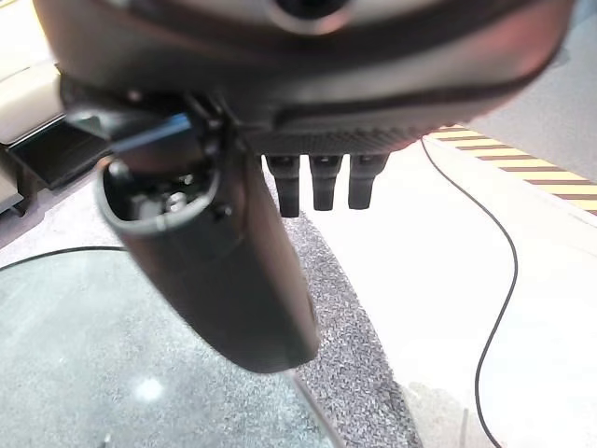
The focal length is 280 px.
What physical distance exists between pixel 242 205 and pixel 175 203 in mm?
14

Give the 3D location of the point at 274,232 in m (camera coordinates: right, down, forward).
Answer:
(-0.006, -0.001, 0.080)

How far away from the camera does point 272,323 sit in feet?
0.289

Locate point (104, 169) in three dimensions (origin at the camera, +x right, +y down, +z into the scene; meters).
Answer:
(-0.043, -0.015, 0.063)

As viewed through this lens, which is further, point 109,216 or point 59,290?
point 59,290

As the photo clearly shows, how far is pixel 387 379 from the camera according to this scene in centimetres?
36.9

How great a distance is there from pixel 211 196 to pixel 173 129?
0.048ft

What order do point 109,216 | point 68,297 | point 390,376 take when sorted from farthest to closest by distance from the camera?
point 68,297 > point 390,376 > point 109,216

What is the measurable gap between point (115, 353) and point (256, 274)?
0.579 m

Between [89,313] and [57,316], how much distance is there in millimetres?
91

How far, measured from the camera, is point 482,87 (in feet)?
0.167

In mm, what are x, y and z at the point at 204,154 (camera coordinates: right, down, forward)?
(-19, -17, 58)

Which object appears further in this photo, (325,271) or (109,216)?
(325,271)

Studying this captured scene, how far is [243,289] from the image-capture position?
7.7cm

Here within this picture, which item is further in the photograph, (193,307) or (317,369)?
(317,369)

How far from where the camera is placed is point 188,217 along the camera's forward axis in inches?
2.40

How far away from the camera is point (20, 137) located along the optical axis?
1.072 meters

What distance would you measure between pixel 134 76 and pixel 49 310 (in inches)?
32.32

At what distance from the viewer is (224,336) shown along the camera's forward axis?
85 mm

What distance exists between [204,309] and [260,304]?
15 millimetres

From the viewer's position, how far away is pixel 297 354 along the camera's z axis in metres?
0.105

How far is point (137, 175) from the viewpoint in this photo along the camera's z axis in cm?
6.2

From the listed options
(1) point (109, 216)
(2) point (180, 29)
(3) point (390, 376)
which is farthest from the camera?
(3) point (390, 376)
